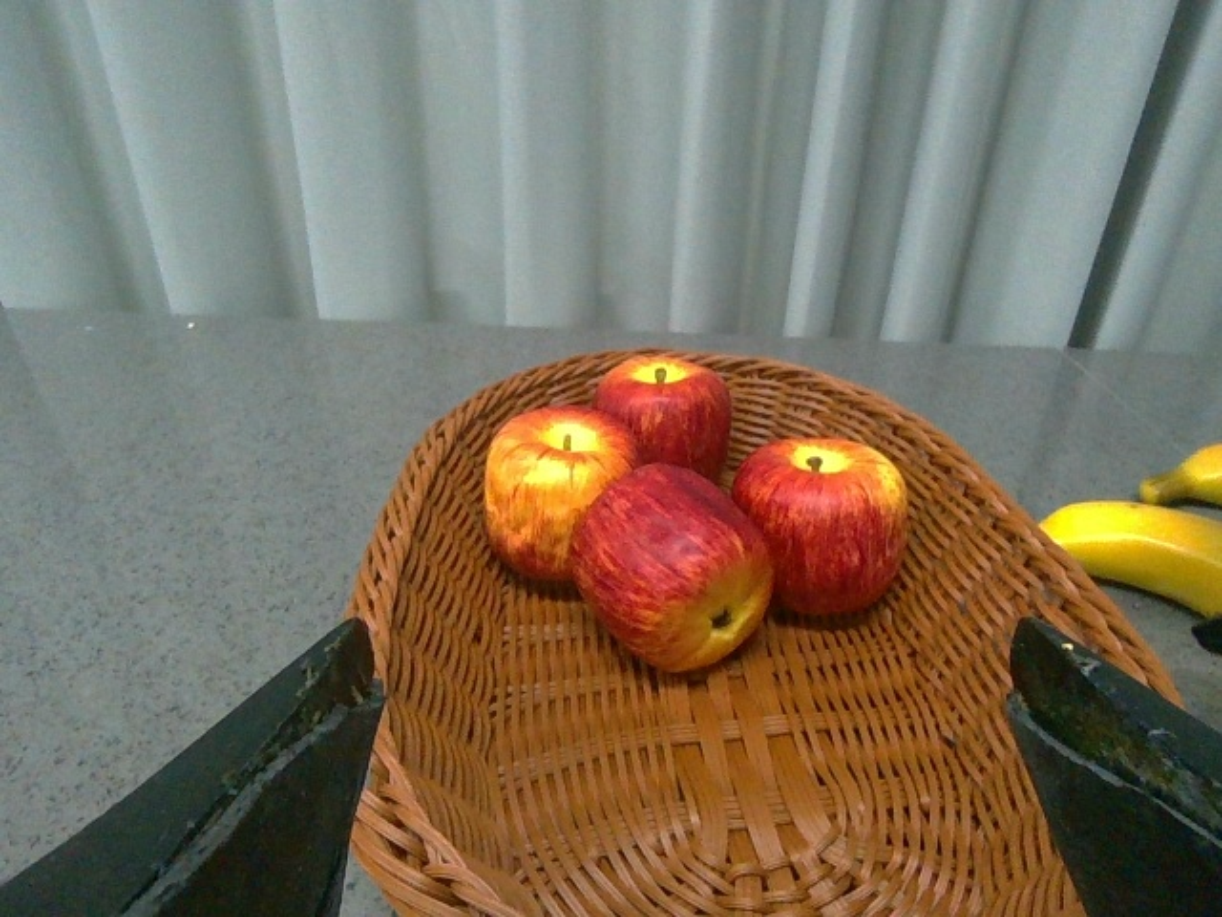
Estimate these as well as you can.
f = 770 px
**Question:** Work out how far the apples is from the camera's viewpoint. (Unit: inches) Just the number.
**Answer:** 10.0

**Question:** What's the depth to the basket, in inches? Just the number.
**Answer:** 9.4

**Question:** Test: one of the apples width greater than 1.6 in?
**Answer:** Yes.

